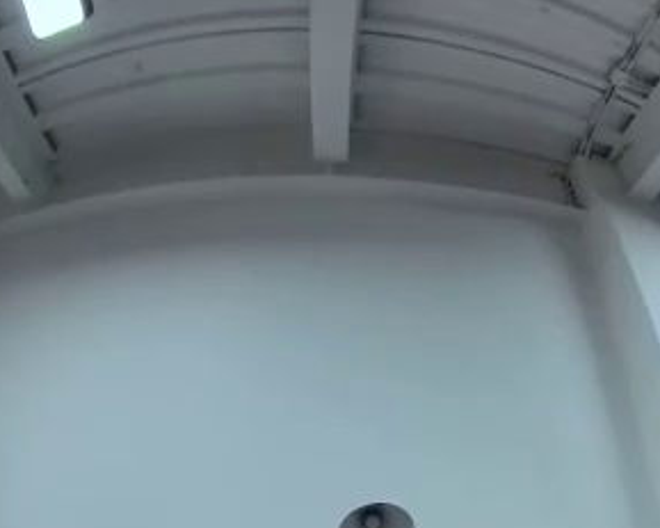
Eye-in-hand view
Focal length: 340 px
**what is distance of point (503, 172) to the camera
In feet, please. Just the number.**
5.6

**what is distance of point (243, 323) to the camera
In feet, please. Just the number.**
4.4

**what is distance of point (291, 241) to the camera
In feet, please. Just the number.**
5.2

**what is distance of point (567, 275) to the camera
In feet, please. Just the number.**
4.5

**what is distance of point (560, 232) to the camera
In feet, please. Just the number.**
5.1

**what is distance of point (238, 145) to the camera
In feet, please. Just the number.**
6.1

